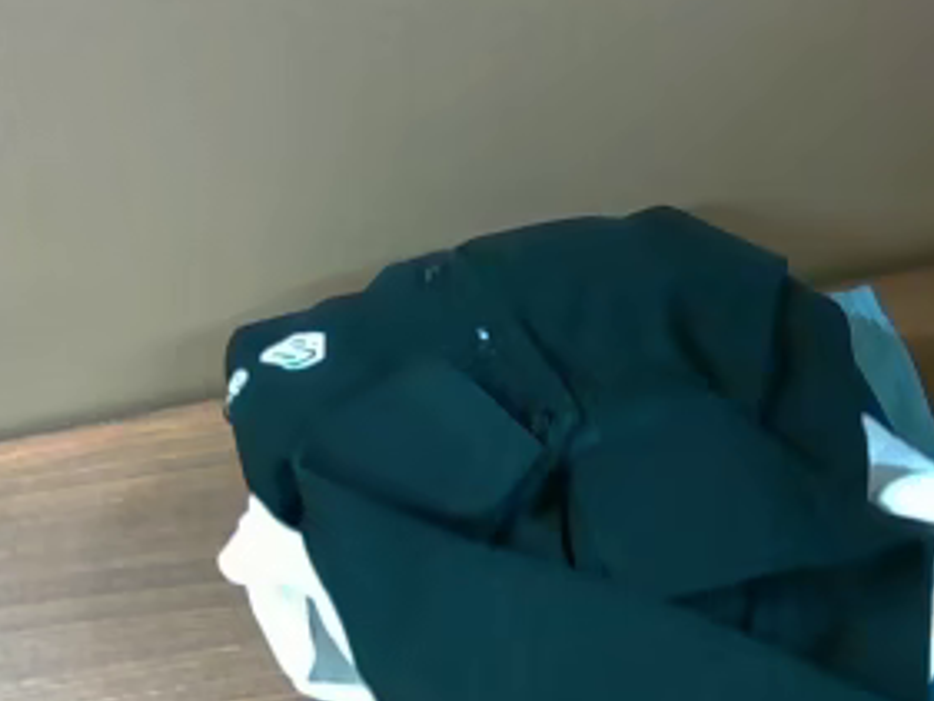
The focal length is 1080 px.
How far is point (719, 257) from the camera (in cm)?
36.6
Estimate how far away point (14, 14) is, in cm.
36.4
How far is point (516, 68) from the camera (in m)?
0.42
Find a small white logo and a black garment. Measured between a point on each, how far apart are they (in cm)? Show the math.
Small white logo: at (297, 353), depth ≈ 37.1 cm
Black garment: at (556, 460), depth ≈ 33.4 cm
Gap in the image plane ≈ 9.2 cm
Depth gap = 37.1 − 33.4 = 3.7 cm
Distance = √(gap in the image plane² + depth gap²) = √(9.2² + 3.7²) = 9.9 cm
